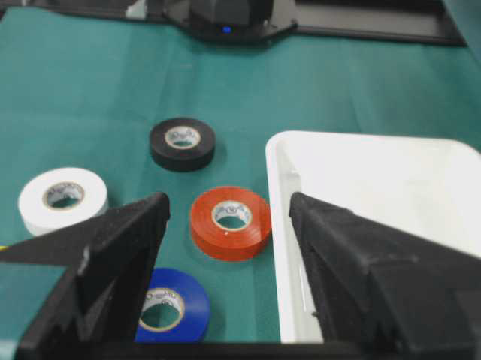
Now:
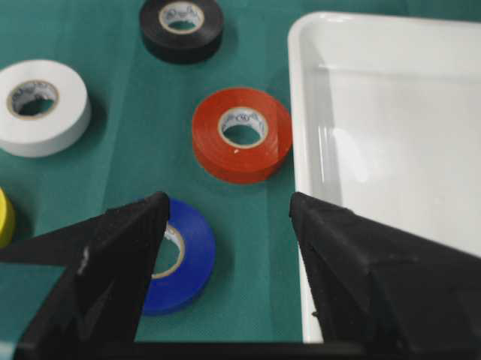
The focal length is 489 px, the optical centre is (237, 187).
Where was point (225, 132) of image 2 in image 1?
[217, 221]
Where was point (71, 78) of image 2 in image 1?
[95, 181]
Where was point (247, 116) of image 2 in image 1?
[235, 208]
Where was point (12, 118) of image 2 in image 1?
[45, 209]
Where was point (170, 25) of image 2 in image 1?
[173, 143]
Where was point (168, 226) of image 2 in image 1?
[171, 290]
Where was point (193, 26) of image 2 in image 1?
[191, 144]
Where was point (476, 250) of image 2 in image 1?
hidden
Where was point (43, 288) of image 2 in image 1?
on the gripper
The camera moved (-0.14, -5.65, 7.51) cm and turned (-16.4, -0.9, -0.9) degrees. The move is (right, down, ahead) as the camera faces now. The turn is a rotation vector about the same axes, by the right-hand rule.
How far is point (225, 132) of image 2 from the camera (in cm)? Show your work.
Same point in image 1: (217, 221)
Lens distortion: small
With the camera's turn undone = (217, 221) rotated by (16.4, 0.9, 0.9) degrees = (225, 79)
Disparity in y = 79 - 132 = -53 px
Pixels from centre = 79 - 187 = -108 px
Depth = (focal length * move down - pixels from centre * move ahead) / disparity = (489 * (-5.65) - (-108) * 7.51) / (-53) = (-2762.85 - (-811.08)) / (-53) = -1951.77 / (-53) = 36.8 cm
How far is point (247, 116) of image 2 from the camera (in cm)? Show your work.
Same point in image 1: (235, 208)
Lens distortion: small
With the camera's turn undone = (235, 208) rotated by (16.4, 0.9, 0.9) degrees = (244, 66)
Disparity in y = 66 - 116 = -50 px
Pixels from centre = 66 - 187 = -121 px
Depth = (focal length * move down - pixels from centre * move ahead) / disparity = (489 * (-5.65) - (-121) * 7.51) / (-50) = (-2762.85 - (-908.71)) / (-50) = -1854.14 / (-50) = 37.1 cm
